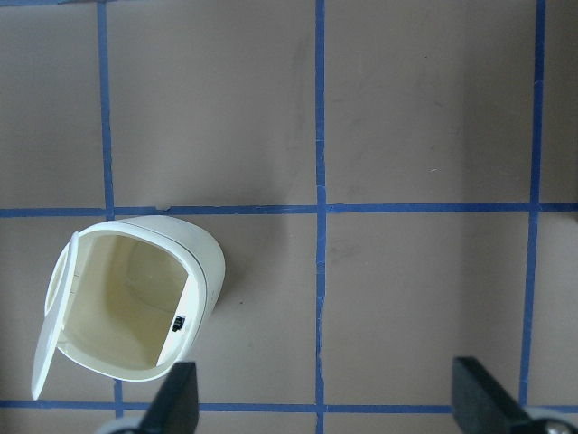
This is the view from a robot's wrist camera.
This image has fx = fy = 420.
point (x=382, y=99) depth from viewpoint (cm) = 45.4
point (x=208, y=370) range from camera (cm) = 49.4
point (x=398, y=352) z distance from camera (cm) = 48.4
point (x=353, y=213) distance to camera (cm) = 46.9
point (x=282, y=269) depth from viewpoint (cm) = 47.8
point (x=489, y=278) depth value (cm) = 47.0
